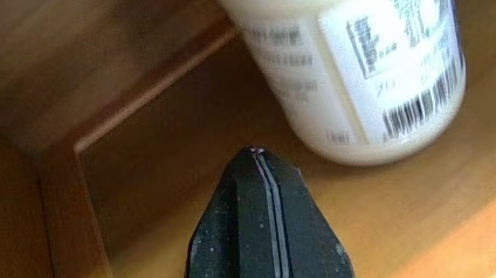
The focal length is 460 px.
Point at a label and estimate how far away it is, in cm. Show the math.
Position in the image: (366, 68)
Edges: (279, 98), (454, 18)
Apparent size = sqrt((454 - 279)**2 + (98 - 18)**2) = 192 px
Actual size ~ 4.5 cm
Distance from the camera = focal length * actual size / apparent size = 460 * 4.5 / 192 = 10.8 cm
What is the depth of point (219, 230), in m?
0.08
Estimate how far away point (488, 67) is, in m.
0.13
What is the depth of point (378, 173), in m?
0.12
